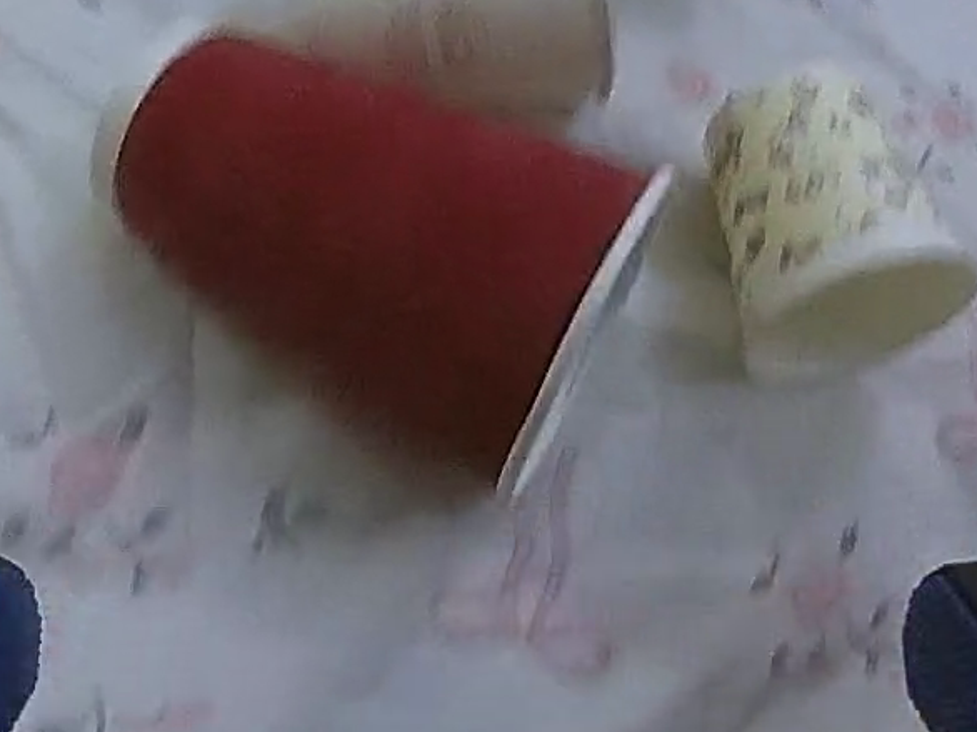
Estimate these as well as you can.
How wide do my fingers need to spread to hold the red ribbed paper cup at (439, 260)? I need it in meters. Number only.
0.068

